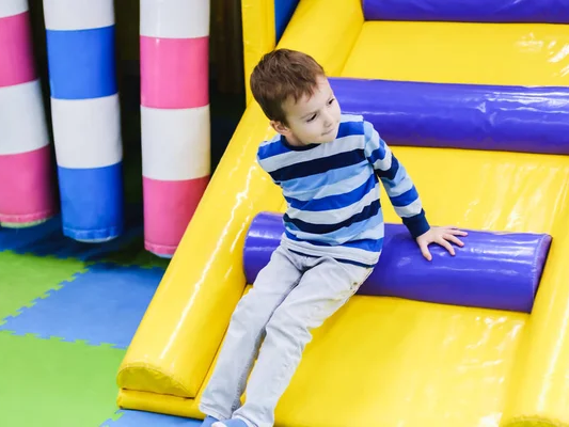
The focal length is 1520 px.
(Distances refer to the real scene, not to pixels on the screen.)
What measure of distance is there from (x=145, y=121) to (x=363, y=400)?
1.67 metres

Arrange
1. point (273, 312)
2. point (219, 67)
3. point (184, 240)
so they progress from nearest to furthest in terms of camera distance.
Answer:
point (273, 312) → point (184, 240) → point (219, 67)

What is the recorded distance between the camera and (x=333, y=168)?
3262mm

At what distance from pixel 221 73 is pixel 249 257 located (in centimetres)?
400

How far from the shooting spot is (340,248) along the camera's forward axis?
3.31m

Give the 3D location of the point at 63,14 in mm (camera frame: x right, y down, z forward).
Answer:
(-676, -609, 4661)

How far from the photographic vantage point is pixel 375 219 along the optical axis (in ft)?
11.1

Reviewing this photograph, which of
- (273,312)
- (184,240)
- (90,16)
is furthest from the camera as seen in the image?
(90,16)

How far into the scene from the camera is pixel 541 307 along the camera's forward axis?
3.23 meters

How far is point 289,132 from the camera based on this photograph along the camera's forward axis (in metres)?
3.20

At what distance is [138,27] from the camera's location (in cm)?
796

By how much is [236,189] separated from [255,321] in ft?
2.80

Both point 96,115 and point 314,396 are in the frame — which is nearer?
point 314,396

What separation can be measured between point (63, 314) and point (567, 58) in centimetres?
162

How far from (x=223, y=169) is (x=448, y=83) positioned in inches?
26.2

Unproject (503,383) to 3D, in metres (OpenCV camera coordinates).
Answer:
(0.46, 0.36, 3.21)

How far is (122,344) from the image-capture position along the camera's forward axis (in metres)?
4.06

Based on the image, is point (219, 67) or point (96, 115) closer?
point (96, 115)

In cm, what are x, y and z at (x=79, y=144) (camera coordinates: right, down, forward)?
(-65, -22, 485)

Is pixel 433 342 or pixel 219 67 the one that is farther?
pixel 219 67

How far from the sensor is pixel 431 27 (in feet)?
15.6

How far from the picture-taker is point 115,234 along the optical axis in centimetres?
514

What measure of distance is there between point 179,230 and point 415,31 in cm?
96
